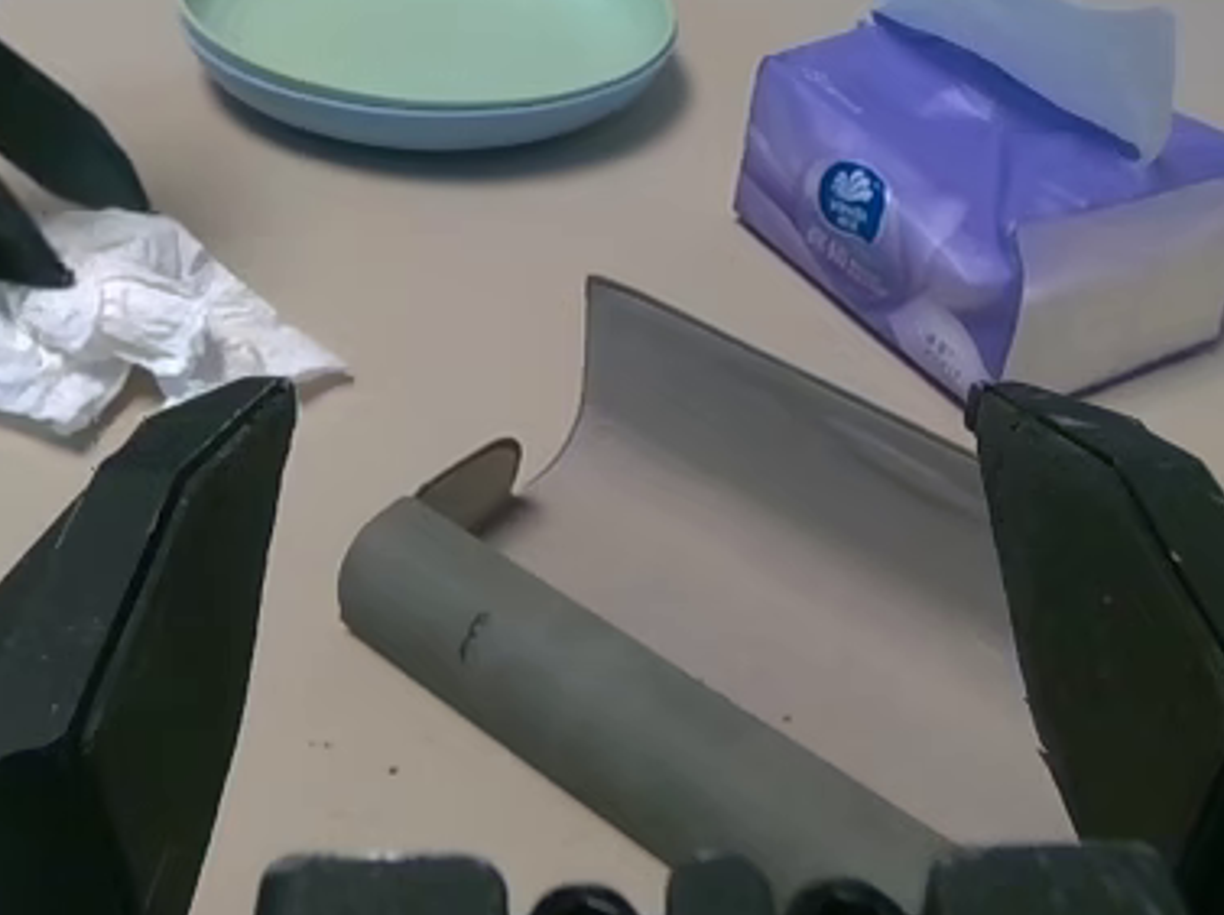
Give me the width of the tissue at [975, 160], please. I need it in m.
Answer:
About 0.139 metres across.
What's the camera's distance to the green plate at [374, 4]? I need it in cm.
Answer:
The camera is 52.3 centimetres from the green plate at [374, 4].
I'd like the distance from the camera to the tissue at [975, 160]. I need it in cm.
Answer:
Depth: 34.5 centimetres.
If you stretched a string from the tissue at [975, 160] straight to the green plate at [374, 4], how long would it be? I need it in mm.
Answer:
Looks like 265 millimetres.
